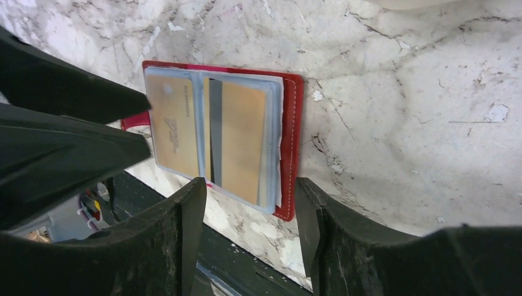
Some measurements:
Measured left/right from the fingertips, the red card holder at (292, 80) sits 25 millimetres right.
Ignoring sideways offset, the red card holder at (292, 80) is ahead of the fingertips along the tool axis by 48 millimetres.
